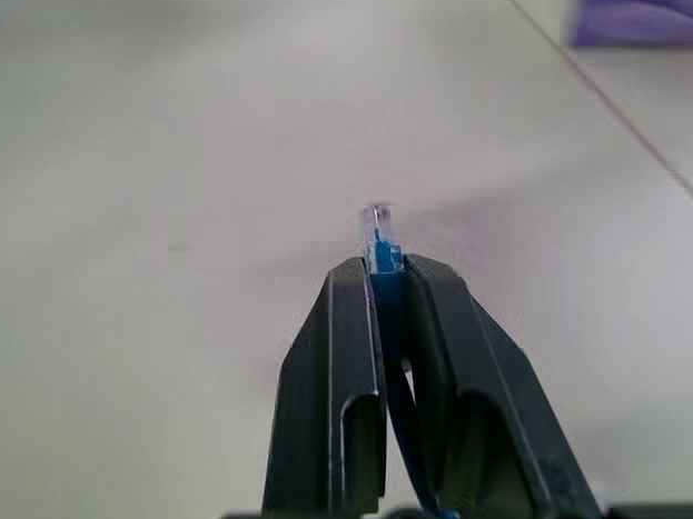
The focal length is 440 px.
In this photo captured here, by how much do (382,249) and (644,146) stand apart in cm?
19.9

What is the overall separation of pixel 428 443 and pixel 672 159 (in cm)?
22.5

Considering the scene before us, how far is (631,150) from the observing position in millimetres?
221

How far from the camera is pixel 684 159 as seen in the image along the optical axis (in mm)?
217

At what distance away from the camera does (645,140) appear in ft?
0.73

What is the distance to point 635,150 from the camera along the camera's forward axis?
0.726 feet

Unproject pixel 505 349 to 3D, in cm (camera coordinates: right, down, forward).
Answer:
(2.4, 1.4, 6.7)

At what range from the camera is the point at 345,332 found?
0.223ft

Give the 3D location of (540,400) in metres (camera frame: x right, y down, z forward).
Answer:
(0.027, 0.020, 0.062)

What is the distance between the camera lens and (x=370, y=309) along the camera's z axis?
0.07m

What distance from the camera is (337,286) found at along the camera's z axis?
0.261ft

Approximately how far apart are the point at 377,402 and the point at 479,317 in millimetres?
23

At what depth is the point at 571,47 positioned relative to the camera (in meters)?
0.26

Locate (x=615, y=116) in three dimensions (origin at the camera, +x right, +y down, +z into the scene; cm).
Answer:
(14.3, -7.6, 23.3)

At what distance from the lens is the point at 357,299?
0.07 metres

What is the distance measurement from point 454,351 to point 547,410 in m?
0.01

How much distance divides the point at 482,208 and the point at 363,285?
0.452ft

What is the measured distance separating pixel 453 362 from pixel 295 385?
23 mm
